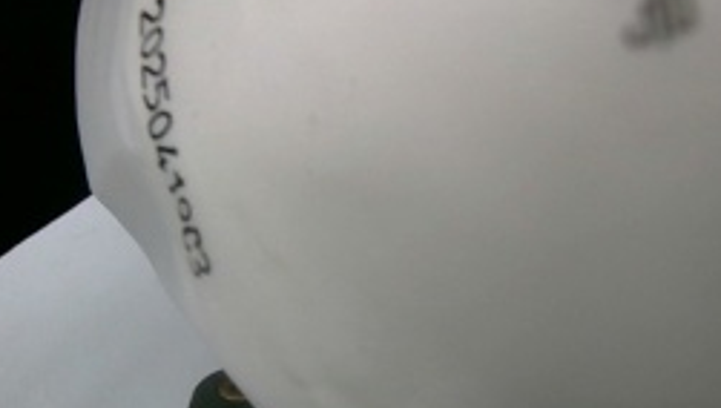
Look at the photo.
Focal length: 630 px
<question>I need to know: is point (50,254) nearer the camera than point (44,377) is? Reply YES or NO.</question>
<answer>NO</answer>
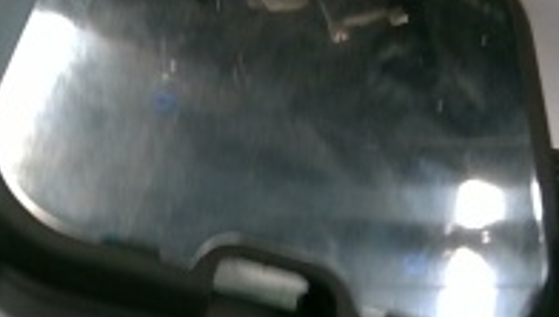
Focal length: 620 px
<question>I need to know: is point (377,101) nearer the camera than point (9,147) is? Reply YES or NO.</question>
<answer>NO</answer>
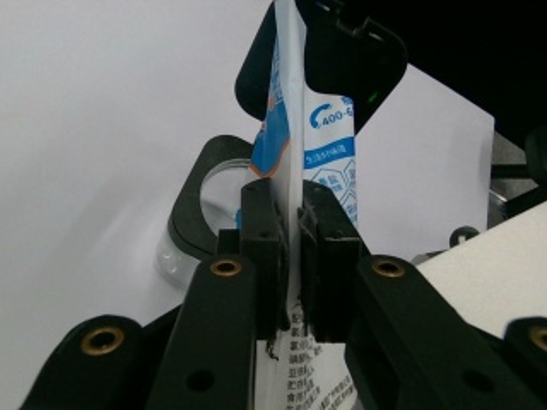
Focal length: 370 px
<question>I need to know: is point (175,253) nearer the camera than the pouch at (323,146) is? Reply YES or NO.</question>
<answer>NO</answer>
